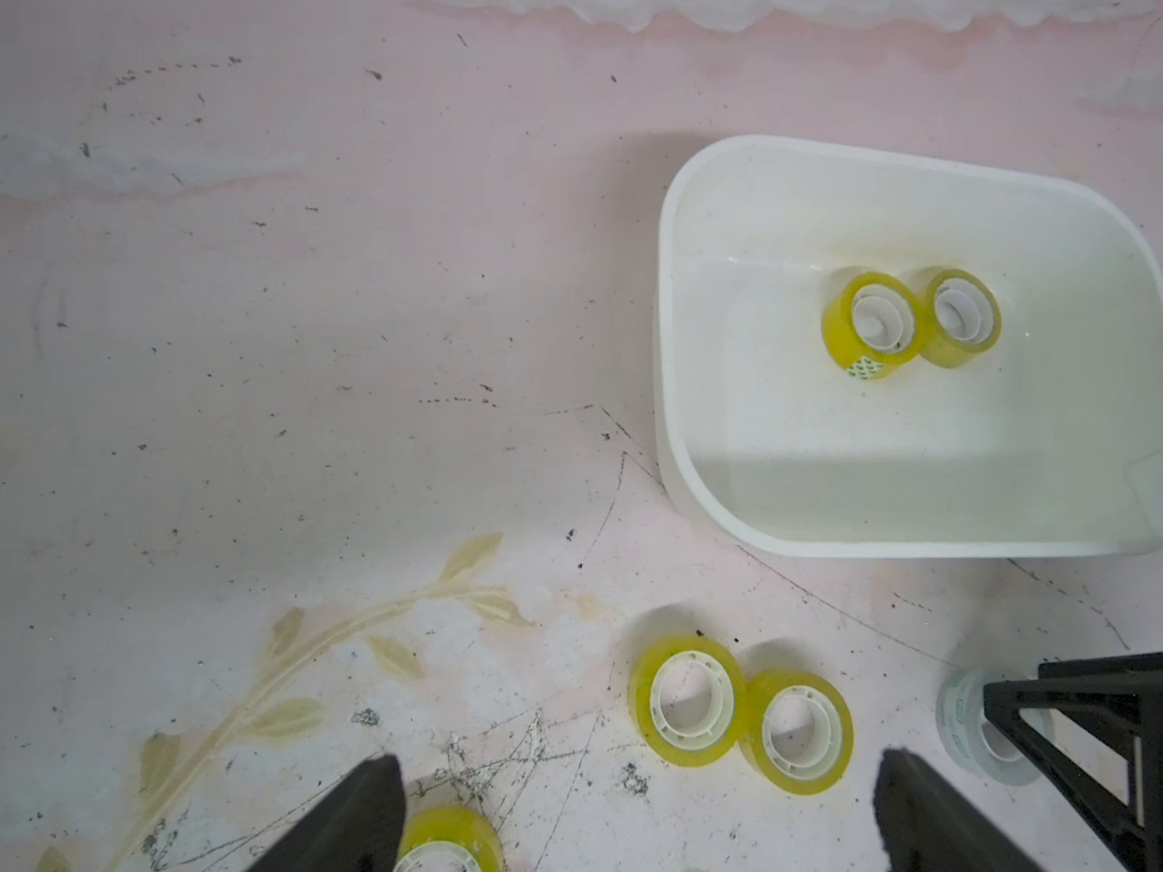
the yellow roll located at x=805, y=773 breadth (inches): 1.9
